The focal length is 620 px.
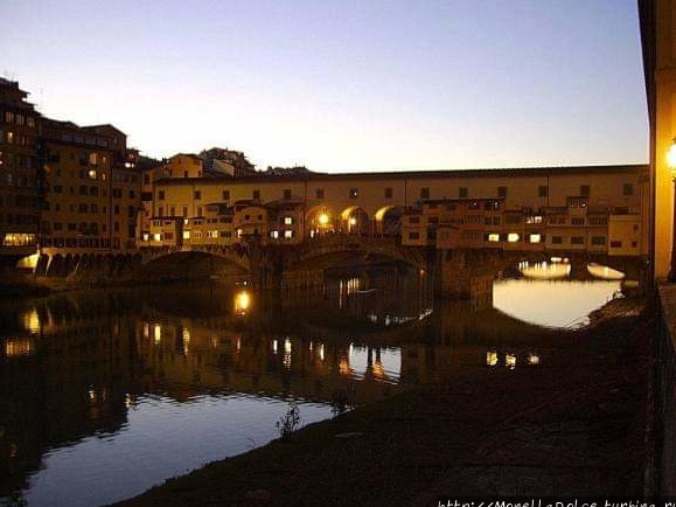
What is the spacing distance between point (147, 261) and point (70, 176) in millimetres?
11602

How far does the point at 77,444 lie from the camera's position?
17236 mm

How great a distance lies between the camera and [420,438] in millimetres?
15104

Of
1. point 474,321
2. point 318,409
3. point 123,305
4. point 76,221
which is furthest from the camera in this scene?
point 76,221

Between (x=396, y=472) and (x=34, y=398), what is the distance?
49.9 ft

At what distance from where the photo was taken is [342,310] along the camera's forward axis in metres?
48.1

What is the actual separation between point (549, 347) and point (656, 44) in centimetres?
1809

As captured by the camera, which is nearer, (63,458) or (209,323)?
(63,458)

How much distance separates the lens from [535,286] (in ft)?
215

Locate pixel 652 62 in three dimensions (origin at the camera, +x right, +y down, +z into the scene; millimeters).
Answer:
(9048, -5500, 17862)

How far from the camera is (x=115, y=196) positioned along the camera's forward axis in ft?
230

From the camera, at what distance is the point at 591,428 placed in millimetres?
12210

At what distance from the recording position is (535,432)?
1301 cm

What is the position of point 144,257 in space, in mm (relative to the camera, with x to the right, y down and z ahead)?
(-20871, 438, 67139)

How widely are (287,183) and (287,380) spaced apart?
39425 mm

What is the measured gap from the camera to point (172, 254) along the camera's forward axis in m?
65.5

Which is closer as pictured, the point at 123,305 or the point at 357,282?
the point at 123,305

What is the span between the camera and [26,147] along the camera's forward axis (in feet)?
192

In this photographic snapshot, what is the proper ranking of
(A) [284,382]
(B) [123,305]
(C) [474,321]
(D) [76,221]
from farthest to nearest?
(D) [76,221] > (B) [123,305] > (C) [474,321] > (A) [284,382]

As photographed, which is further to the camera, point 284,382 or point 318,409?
point 284,382

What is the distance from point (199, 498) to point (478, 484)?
5480 mm

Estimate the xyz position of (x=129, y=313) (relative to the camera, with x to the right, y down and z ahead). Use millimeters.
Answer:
(-15294, 4399, 45633)

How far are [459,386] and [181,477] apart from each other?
1054 centimetres
